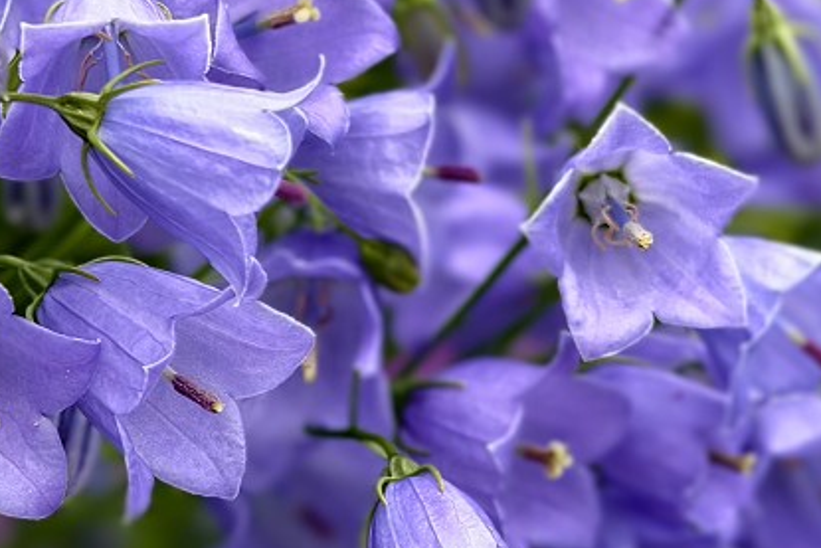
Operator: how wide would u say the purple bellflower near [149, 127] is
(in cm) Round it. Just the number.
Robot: 2
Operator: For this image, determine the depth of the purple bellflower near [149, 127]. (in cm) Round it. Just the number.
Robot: 31
